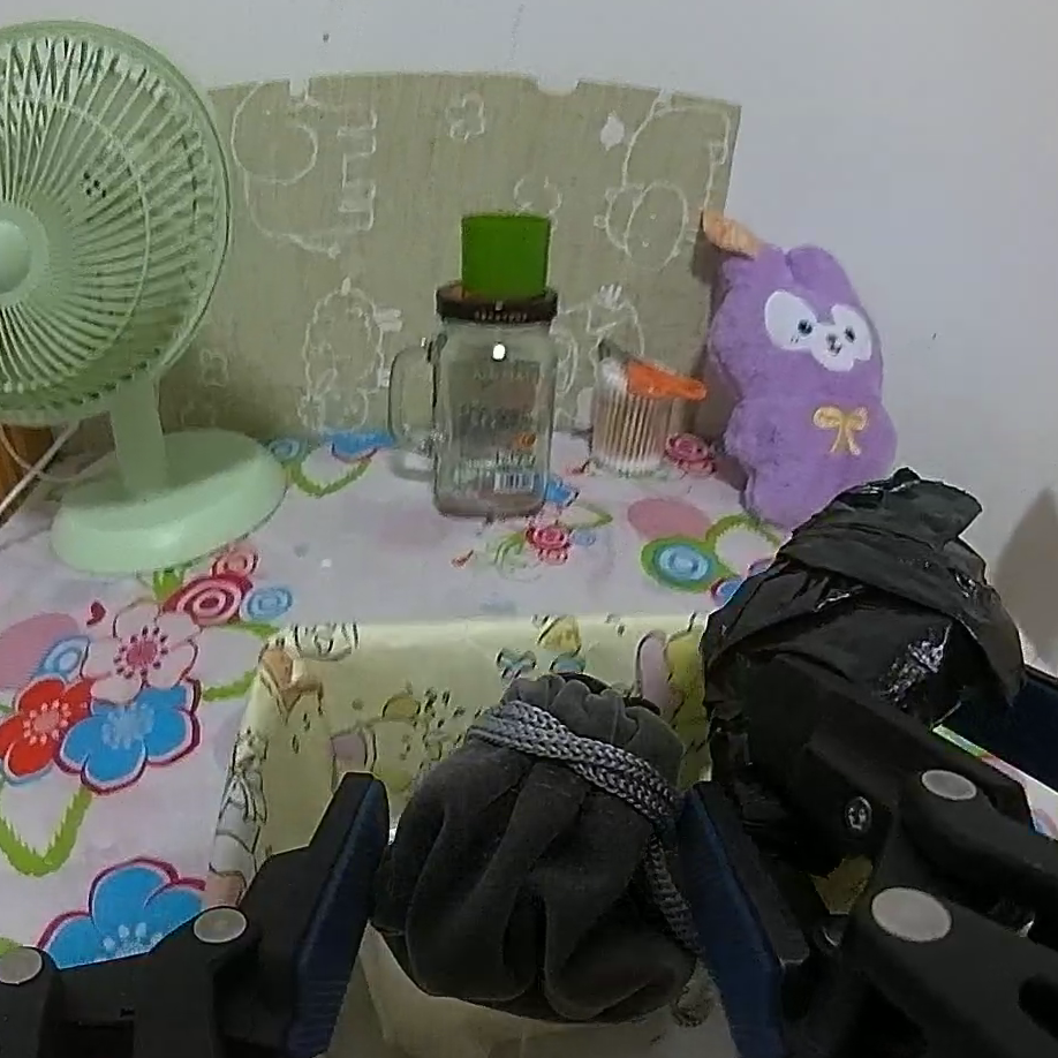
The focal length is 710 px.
the grey drawstring pouch width, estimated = 43 millimetres
the yellow fabric box depth = 188 millimetres
the grey drawstring pouch camera distance = 98 millimetres
